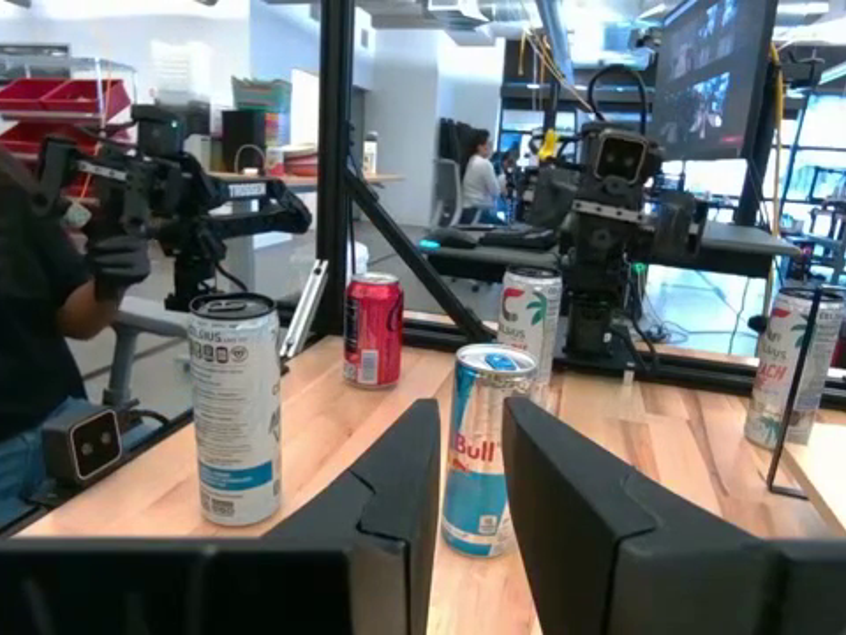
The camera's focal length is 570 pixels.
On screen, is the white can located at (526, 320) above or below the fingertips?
above
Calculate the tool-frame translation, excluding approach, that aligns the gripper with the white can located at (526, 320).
right 8.6 cm, then down 13.0 cm
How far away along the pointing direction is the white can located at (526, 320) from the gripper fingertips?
about 40.6 cm
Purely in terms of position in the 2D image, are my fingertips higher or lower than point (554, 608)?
higher
